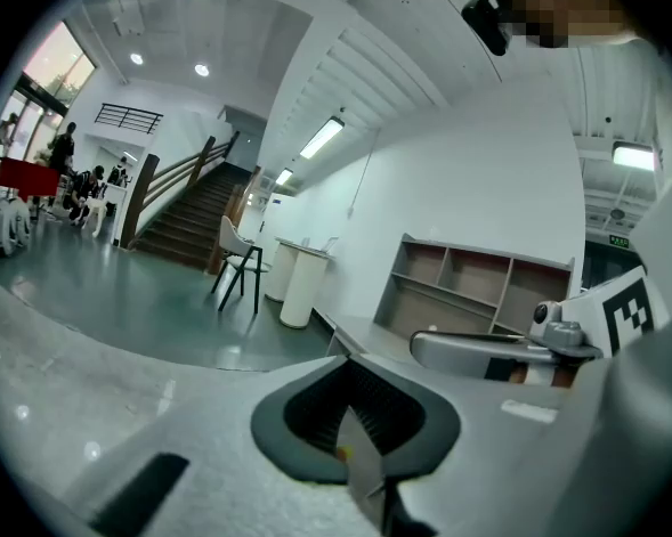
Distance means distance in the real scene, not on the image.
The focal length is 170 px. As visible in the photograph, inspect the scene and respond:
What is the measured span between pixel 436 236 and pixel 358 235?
0.797 metres

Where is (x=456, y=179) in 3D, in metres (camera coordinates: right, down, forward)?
(0.783, -0.588, 0.912)

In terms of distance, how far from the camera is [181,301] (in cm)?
113.7

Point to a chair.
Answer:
[236,258]

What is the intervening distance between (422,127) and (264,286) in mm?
2751

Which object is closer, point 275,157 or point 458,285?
point 458,285

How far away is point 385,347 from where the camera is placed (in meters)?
0.699

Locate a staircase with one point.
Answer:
(189, 218)

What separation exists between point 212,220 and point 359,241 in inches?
112.07

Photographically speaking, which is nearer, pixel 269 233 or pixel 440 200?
pixel 440 200

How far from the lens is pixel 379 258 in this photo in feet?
4.447

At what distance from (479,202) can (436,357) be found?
1.089m

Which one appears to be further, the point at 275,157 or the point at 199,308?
the point at 275,157

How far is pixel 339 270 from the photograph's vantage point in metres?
1.776

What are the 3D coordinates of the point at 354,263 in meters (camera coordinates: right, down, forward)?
(0.171, -0.043, 1.605)

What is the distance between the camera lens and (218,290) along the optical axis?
5.498ft

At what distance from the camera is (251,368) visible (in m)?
0.827

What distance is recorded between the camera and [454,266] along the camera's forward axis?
0.814 meters

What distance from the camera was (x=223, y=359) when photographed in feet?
2.603
